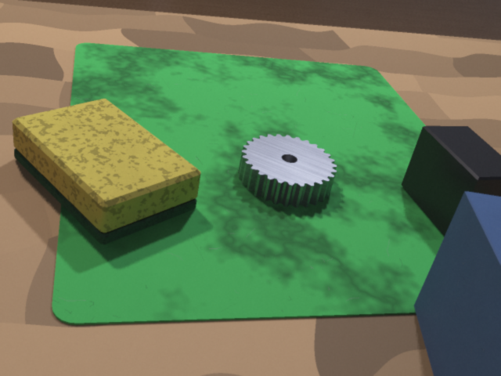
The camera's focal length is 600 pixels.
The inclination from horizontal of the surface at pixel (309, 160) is 0°.
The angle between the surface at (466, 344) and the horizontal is 90°.
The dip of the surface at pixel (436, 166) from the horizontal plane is 90°.
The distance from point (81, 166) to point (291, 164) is 11.6 centimetres.
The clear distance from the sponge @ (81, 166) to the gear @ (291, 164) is 3.5 centimetres.
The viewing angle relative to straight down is 57°.
